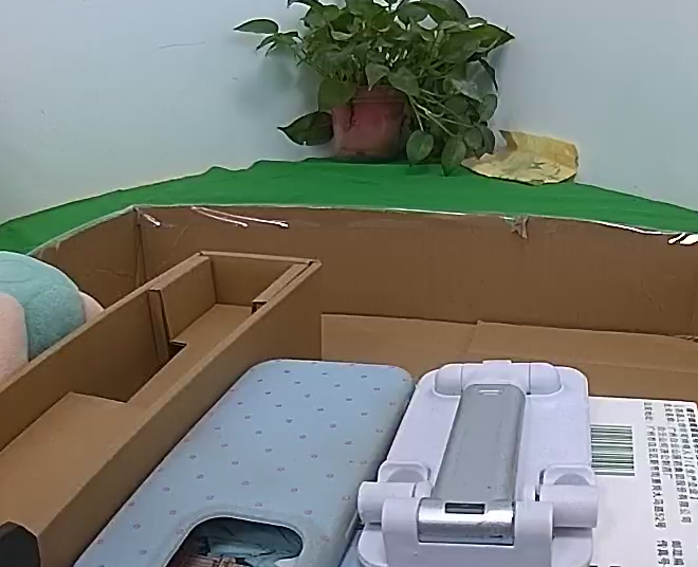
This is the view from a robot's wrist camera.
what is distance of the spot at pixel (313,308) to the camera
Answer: about 34.0 centimeters
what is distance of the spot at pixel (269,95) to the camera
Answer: about 118.2 centimeters
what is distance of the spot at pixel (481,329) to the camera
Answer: about 39.0 centimeters
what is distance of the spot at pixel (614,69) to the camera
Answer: about 90.4 centimeters
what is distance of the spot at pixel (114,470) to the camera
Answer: about 18.6 centimeters
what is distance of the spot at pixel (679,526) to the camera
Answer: about 15.6 centimeters
